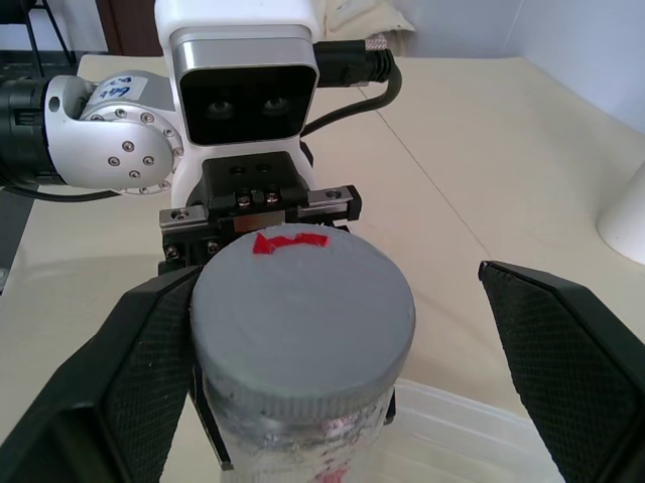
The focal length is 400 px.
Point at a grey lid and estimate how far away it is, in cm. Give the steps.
Location: (303, 327)
Opposite edges: (191, 322), (414, 322)
Size in the image = 414 - 191 = 223 px
Actual size ~ 4.4 cm
Depth = focal length * actual size / size in the image = 400 * 4.4 / 223 = 7.9 cm
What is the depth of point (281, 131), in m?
0.142
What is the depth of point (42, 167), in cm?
19.6
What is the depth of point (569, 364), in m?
0.068
